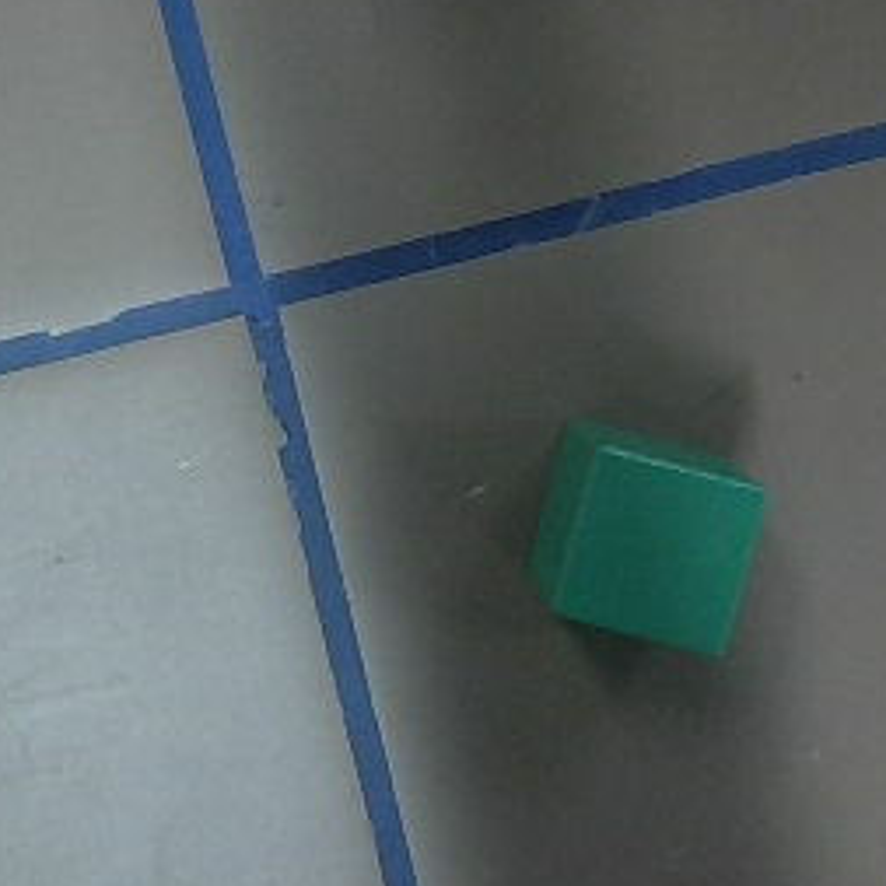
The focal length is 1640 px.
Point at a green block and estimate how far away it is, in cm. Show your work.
Pixel: (646, 548)
Endpoints: (621, 633), (670, 447)
Size in the image = √((670 − 621)² + (633 − 447)²) = 192 px
Actual size ≈ 5.3 cm
Depth = focal length × actual size / size in the image = 1640 × 5.3 / 192 = 45.3 cm
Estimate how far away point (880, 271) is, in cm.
49.0
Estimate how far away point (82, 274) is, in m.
0.492
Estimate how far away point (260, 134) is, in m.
0.486
